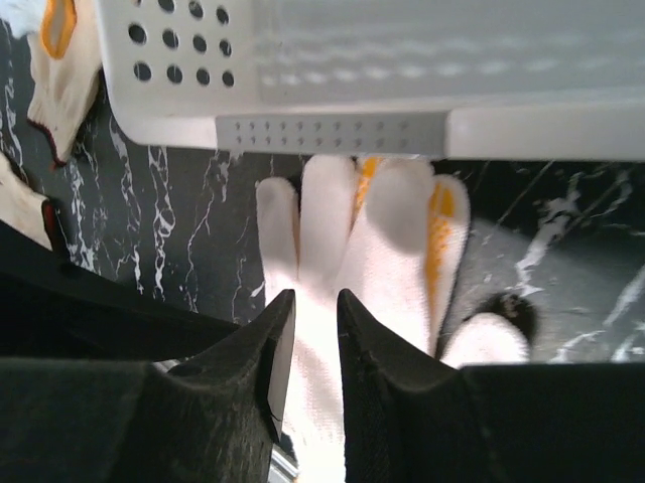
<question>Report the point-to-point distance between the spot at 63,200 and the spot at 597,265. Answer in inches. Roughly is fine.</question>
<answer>18</answer>
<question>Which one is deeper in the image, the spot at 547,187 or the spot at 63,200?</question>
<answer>spot at 63,200</answer>
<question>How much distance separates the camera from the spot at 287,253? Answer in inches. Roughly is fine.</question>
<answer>9</answer>
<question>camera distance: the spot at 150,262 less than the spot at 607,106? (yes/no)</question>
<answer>No.</answer>
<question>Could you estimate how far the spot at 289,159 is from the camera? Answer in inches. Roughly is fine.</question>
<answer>9</answer>
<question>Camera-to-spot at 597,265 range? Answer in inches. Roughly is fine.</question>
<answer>6</answer>
